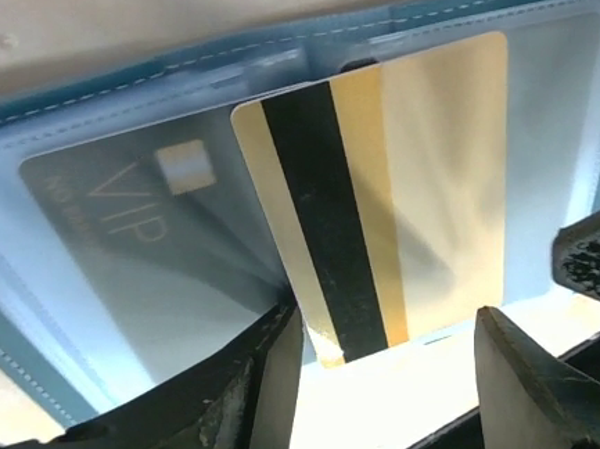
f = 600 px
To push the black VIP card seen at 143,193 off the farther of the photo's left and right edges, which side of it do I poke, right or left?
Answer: left
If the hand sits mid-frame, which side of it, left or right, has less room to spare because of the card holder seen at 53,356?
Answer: left
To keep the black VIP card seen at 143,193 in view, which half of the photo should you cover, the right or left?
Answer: right
